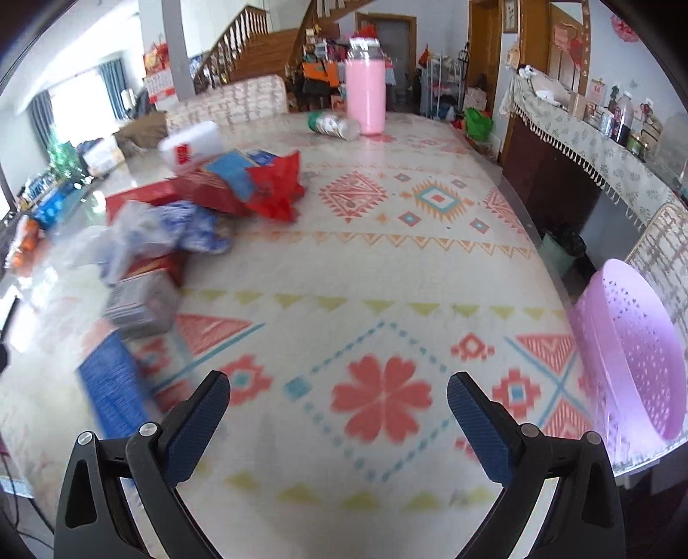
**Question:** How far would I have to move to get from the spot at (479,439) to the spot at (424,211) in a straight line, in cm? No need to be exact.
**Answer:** About 25 centimetres.

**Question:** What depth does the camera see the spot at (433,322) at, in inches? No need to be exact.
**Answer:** Somewhere near 7 inches.

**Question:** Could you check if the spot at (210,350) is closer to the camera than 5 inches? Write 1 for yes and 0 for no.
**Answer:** 0

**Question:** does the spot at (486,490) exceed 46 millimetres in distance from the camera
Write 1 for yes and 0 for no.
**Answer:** 1

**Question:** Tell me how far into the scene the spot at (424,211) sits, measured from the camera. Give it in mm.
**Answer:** Its depth is about 274 millimetres.

